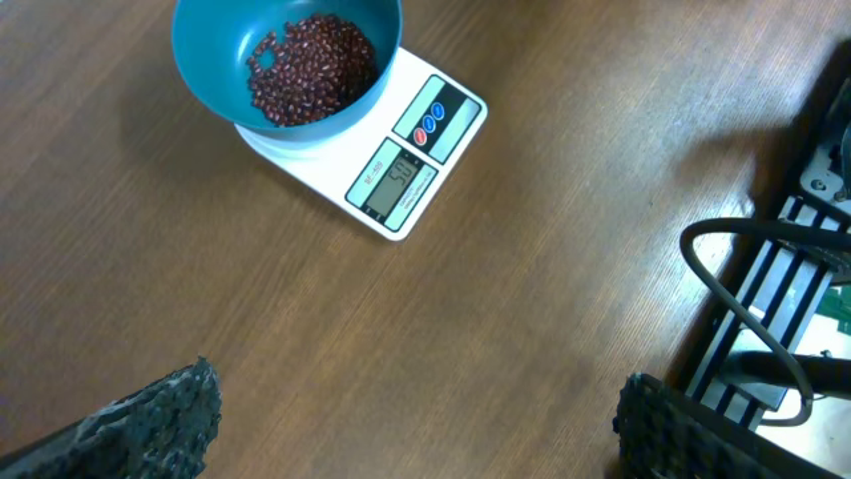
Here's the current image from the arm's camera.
remaining stroke from the jaw tips to the bowl at pixel (220, 27): 31.9 centimeters
the scale at pixel (376, 168) depth along approach from the gripper tips: 29.7 centimeters
hand lateral shift for the bowl at pixel (220, 27): left 16.8 centimeters
Own-frame vertical fingertip shift toward the bowl at pixel (220, 27): up
the scale at pixel (376, 168) lateral offset from jaws: left 4.3 centimeters
